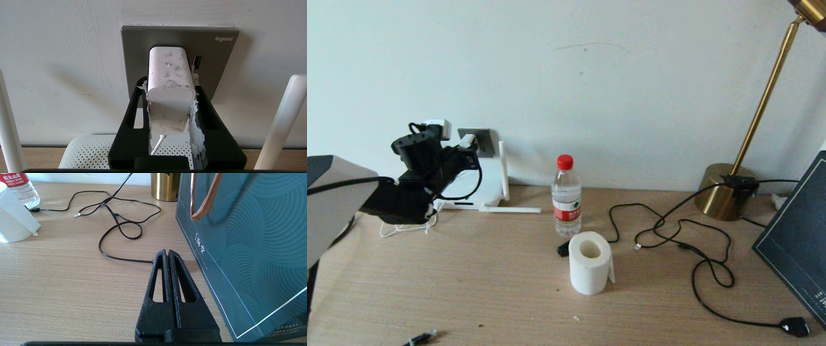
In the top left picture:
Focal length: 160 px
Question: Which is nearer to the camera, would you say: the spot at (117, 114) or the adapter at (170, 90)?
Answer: the adapter at (170, 90)

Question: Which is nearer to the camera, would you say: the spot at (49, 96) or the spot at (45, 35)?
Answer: the spot at (45, 35)

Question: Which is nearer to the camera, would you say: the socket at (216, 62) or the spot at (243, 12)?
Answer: the spot at (243, 12)

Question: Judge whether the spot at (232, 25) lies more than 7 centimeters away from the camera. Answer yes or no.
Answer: yes

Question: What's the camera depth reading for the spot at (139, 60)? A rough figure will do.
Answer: about 13 centimeters

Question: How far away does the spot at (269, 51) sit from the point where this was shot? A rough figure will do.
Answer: about 13 centimeters

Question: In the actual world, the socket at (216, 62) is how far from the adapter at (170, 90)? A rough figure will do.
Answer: about 6 centimeters

